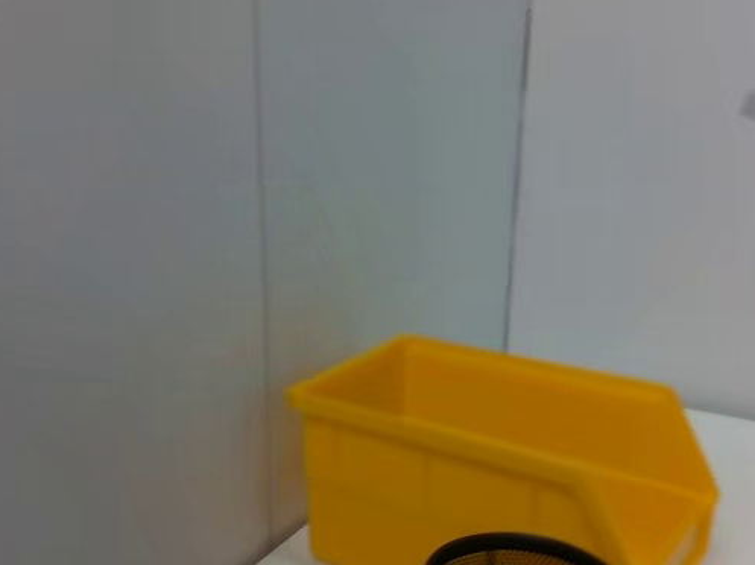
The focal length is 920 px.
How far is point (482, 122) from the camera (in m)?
0.79
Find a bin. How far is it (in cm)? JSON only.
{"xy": [505, 463], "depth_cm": 47.7}
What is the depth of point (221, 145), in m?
0.50
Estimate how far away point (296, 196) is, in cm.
57.4
